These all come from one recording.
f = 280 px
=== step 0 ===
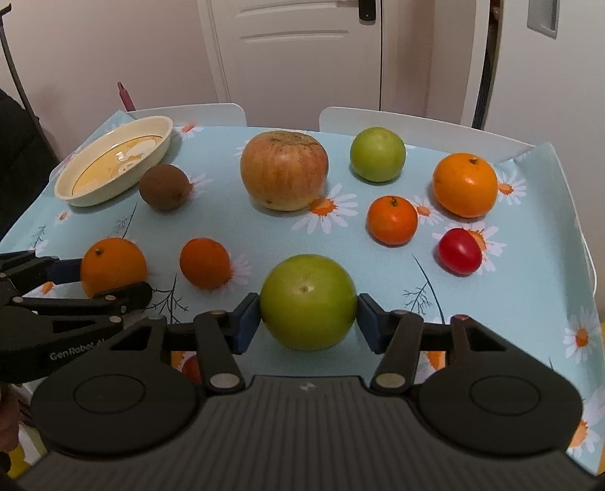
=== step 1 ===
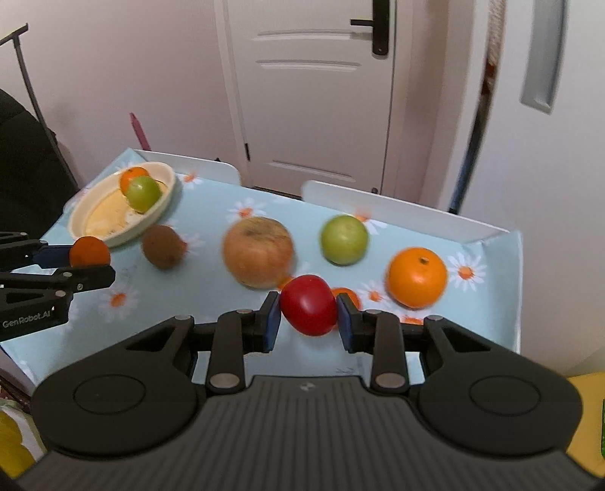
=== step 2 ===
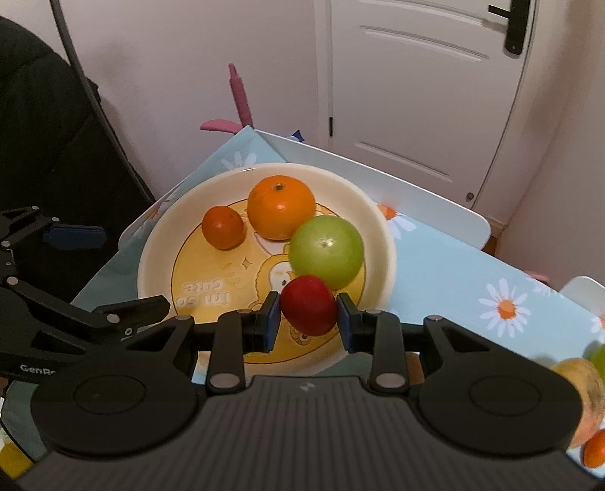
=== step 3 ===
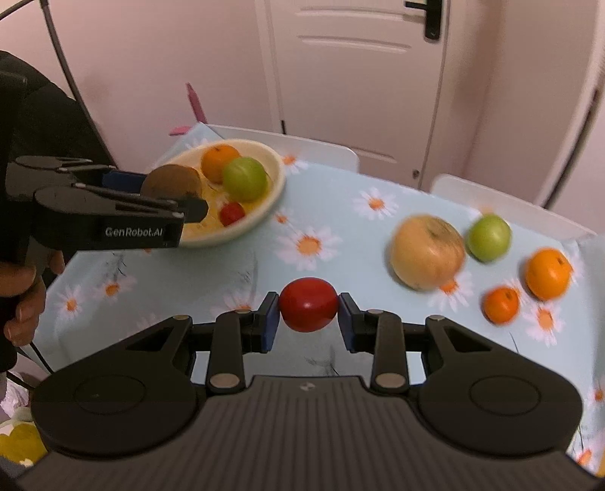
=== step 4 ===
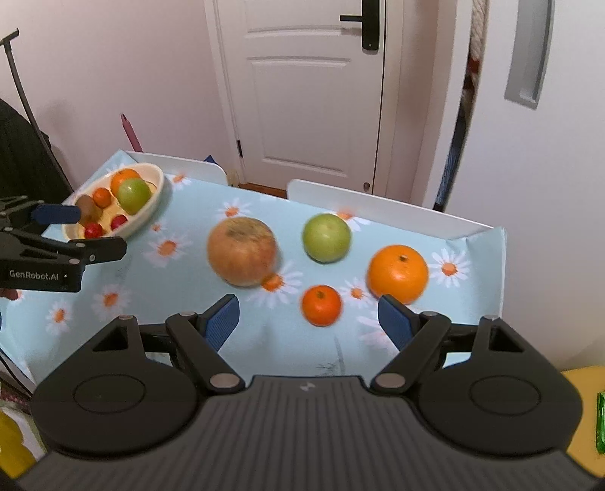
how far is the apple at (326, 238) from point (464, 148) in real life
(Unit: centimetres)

20.9 centimeters.

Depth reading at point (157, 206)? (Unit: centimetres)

39.5 centimeters.

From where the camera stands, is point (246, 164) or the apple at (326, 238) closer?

The apple at (326, 238).

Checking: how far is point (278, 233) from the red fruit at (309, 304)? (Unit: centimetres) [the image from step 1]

14.3 centimeters.

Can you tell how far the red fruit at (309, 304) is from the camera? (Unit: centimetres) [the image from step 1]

12.8 centimeters.

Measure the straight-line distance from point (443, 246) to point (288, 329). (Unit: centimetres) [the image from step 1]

20.2 centimeters.

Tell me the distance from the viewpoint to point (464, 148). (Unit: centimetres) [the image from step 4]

29.9 centimeters.

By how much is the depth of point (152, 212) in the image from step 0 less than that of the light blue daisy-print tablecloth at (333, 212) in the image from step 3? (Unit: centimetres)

7.4 centimeters.

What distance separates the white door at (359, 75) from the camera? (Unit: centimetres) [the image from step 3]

104.7 centimeters.

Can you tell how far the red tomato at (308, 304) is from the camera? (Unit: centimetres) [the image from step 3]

12.7 centimeters.

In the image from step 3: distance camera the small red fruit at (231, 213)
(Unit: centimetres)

30.1 centimeters.

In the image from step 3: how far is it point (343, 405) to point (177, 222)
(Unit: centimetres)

12.6 centimeters.

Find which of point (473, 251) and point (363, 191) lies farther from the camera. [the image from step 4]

Point (363, 191).

